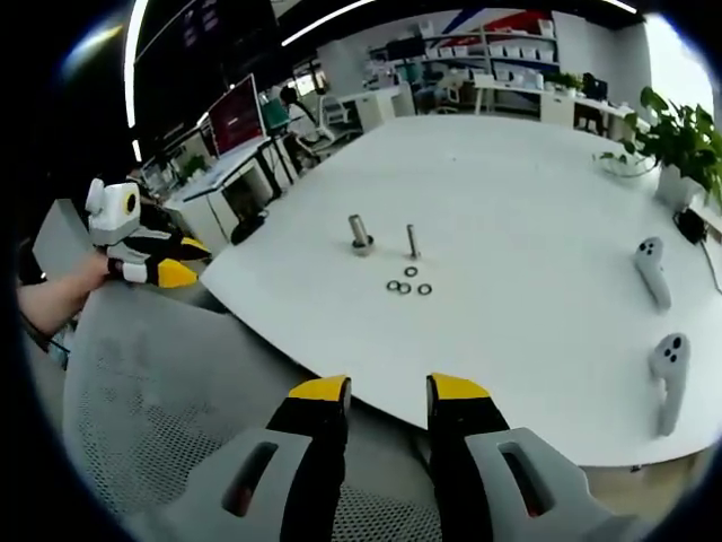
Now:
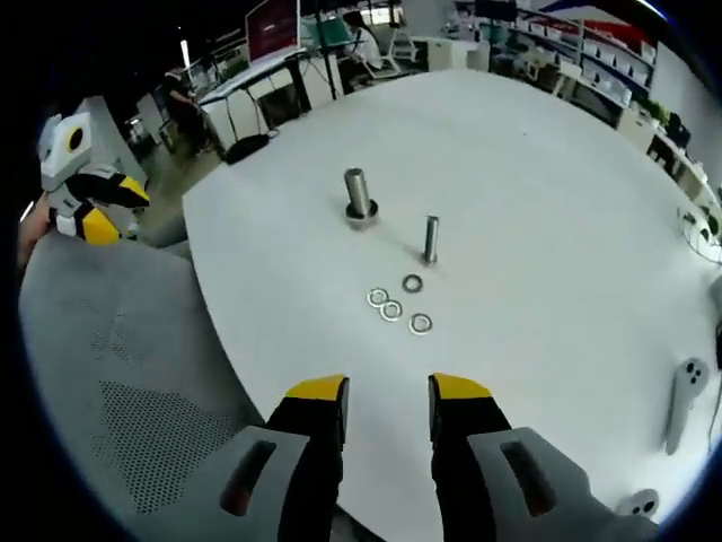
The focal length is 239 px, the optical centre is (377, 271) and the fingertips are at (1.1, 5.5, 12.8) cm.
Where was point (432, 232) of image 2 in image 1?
[412, 235]
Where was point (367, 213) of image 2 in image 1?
[367, 243]
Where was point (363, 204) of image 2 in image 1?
[364, 237]
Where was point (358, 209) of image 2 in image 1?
[361, 241]
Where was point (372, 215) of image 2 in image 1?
[371, 243]
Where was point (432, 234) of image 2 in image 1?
[413, 237]
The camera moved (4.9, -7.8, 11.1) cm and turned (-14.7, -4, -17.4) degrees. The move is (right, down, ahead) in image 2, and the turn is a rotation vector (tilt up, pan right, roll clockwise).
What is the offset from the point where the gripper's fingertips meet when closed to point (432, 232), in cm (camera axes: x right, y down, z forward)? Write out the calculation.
Same point in image 1: (412, 235)
Lens distortion: small
Corrected for the turn = (412, 235) rotated by (14.7, 4, 17.4) degrees = (452, 185)
Parallax in y = 185 - 232 = -47 px
Pixels from centre = 185 - 271 = -86 px
Depth = (focal length · move down - pixels from centre · move ahead) / parallax = (239 · (-7.8) - (-86) · 11.1) / (-47) = (-1864.2 - (-954.6)) / (-47) = -909.6 / (-47) = 19.4 cm
Right of the camera ≈ 4.5 cm
Down from the camera ≈ -3.3 cm
From the fingertips = (right, down, depth) - fingertips = (4.5, -3.3, 19.4) - (1.1, 5.5, 12.8) = (3.4, -8.8, 6.6) cm
Between the fingers? no
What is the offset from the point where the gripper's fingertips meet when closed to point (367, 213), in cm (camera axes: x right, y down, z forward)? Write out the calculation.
Same point in image 1: (367, 243)
Lens distortion: small
Corrected for the turn = (367, 243) rotated by (14.7, 4, 17.4) degrees = (403, 179)
Parallax in x = 403 - 367 = 36 px
Pixels from centre = 403 - 377 = 26 px
Depth = (focal length · move right - pixels from centre · move ahead) / parallax = (239 · 4.9 - 26 · 11.1) / 36 = (1171.1 - 288.6) / 36 = 882.5 / 36 = 24.5 cm
Right of the camera = (x - centre x) · depth / focal length = (367 - 377) · 24.5 / 239 = -1.0 cm
Down from the camera = (y - centre y) · depth / focal length = (213 - 271) · 24.5 / 239 = -5.9 cm
From the fingertips = (right, down, depth) - fingertips = (-1.0, -5.9, 24.5) - (1.1, 5.5, 12.8) = (-2.1, -11.4, 11.7) cm
Between the fingers? no
